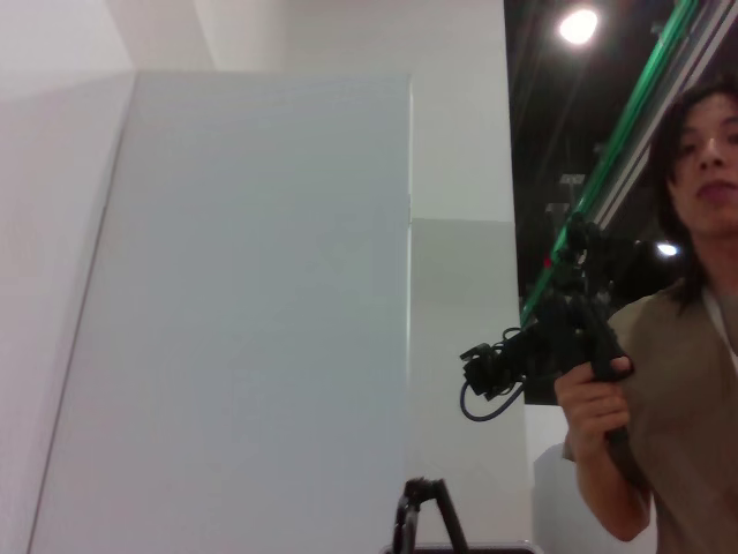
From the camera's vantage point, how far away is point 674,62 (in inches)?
125.96

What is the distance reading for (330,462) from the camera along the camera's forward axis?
28.29 inches

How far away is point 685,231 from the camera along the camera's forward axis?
39.42 inches

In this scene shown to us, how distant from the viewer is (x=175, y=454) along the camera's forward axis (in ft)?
2.35

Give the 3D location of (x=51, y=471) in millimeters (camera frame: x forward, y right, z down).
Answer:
(702, -307, 189)

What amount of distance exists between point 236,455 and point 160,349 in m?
0.14

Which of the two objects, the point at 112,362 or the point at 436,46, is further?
the point at 436,46

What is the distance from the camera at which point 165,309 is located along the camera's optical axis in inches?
30.69

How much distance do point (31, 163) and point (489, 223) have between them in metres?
1.62

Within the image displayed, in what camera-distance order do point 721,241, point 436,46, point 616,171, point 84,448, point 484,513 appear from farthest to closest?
point 616,171
point 436,46
point 484,513
point 721,241
point 84,448

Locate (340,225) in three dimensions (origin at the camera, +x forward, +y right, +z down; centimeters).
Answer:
(84.3, -2.5, -6.6)

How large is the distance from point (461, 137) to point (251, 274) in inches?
57.24

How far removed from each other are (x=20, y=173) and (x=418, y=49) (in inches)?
69.86

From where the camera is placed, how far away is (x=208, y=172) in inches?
33.99

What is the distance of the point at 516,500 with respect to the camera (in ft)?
5.87

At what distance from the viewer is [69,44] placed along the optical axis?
73.0cm

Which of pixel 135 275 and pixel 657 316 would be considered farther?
pixel 657 316
